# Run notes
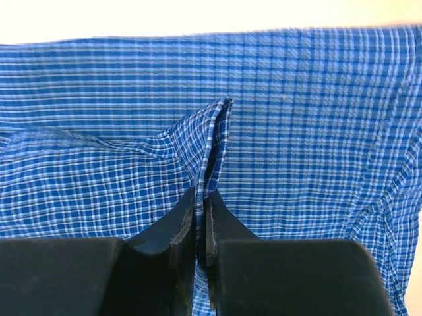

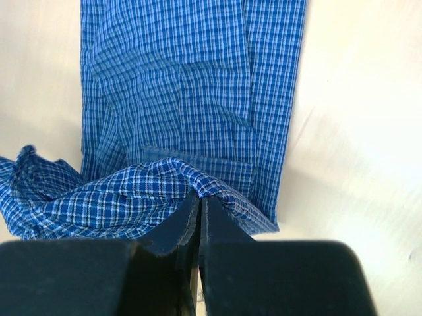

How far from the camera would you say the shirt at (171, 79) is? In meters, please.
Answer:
0.274
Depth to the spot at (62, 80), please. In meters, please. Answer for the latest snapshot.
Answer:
0.327
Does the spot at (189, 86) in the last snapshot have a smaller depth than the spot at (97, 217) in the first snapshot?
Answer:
Nope
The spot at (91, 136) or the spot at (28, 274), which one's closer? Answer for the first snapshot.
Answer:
spot at (28, 274)
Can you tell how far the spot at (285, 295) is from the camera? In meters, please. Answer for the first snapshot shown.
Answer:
0.030
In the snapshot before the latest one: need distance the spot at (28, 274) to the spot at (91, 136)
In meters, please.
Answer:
0.165
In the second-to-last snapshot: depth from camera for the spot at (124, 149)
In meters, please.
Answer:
0.179
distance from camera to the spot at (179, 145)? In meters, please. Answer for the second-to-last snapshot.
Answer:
0.172
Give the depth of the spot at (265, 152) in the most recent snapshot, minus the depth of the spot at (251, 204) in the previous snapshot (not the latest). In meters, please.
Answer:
0.054
